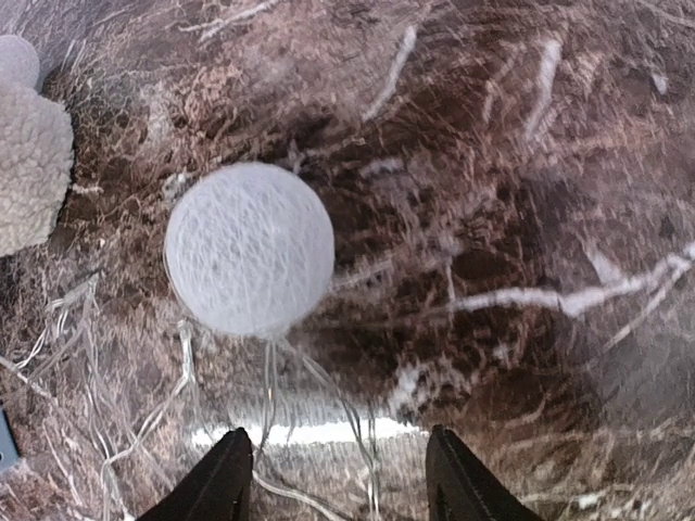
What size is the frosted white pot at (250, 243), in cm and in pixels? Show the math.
Real span ≈ 4.8 cm
Edge pixels: (249, 163), (249, 334)
Apparent span = 334 - 163 = 171 px
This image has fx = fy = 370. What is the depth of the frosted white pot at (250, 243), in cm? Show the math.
Distance from the camera = focal length × real span / apparent span = 370 × 4.8 / 171 = 10.4 cm
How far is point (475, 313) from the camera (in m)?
0.12
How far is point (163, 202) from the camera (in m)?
0.15
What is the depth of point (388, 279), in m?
0.12
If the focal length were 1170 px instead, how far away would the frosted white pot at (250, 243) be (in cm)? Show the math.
Distance from the camera = focal length × real span / apparent span = 1170 × 4.8 / 171 = 32.8 cm
